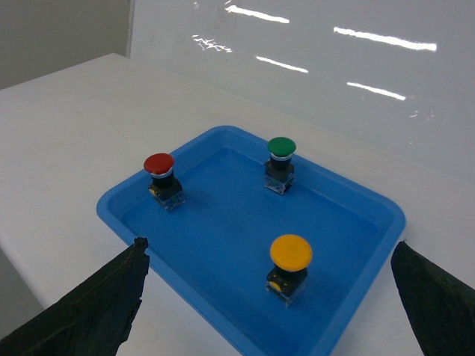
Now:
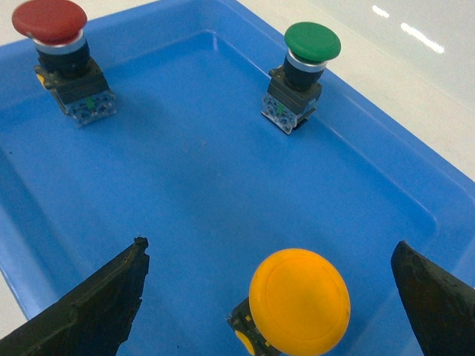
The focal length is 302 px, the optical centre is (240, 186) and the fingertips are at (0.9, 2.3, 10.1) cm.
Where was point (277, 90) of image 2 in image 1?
[270, 172]
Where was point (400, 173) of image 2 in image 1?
[350, 203]
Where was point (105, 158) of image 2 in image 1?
[185, 225]
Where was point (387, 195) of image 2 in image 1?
[346, 216]
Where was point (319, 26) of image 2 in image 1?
[283, 138]
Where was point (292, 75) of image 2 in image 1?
[276, 163]
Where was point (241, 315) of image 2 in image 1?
[271, 275]
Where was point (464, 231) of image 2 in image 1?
[387, 226]
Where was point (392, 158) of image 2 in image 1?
[344, 196]
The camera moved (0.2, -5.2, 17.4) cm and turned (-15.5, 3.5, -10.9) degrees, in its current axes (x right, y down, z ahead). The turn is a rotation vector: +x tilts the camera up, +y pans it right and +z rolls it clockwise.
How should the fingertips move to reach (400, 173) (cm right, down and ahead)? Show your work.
Match in image 1: (350, 203)
Lens distortion: small
With the camera's turn undone = (350, 203) rotated by (15.5, -3.5, 10.9) degrees = (333, 140)
Shift in x = 333 - 400 = -67 px
Pixels from centre = 333 - 240 = 93 px
Depth = (focal length * move right - pixels from centre * move ahead) / shift = (302 * 0.2 - 93 * 17.4) / (-67) = (60.4 - 1618.2) / (-67) = -1557.8 / (-67) = 23.3 cm
Right of the camera: about 12.5 cm
Down from the camera: about -1.0 cm
From the fingertips = (right, down, depth) - fingertips = (12.5, -1.0, 23.3) - (0.9, 2.3, 10.1) = (11.6, -3.3, 13.2) cm
Between the fingers? no
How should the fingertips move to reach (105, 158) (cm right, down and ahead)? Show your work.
Match in image 1: (185, 225)
Lens distortion: small
With the camera's turn undone = (185, 225) rotated by (15.5, -3.5, 10.9) degrees = (167, 130)
Shift in x = 167 - 105 = 62 px
Pixels from centre = 167 - 240 = -73 px
Depth = (focal length * move right - pixels from centre * move ahead) / shift = (302 * 0.2 - (-73) * 17.4) / 62 = (60.4 - (-1270.2)) / 62 = 1330.6 / 62 = 21.5 cm
Right of the camera = (x - centre x) * depth / focal length = (105 - 240) * 21.5 / 302 = -9.6 cm
Down from the camera = (y - centre y) * depth / focal length = (158 - 186) * 21.5 / 302 = -2.0 cm
From the fingertips = (right, down, depth) - fingertips = (-9.6, -2.0, 21.5) - (0.9, 2.3, 10.1) = (-10.5, -4.3, 11.4) cm
Between the fingers? no
